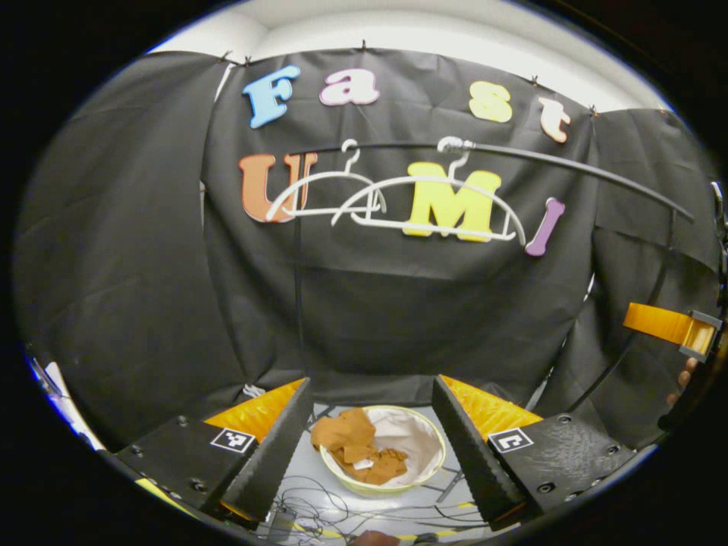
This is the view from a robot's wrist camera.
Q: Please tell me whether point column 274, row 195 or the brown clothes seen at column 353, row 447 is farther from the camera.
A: point column 274, row 195
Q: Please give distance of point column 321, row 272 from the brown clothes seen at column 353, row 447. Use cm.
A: 70.7 centimetres
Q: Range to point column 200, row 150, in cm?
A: 65.7 centimetres
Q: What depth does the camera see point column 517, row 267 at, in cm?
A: 82.6 centimetres
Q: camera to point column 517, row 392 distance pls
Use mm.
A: 973 millimetres
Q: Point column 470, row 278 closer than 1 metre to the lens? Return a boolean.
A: true
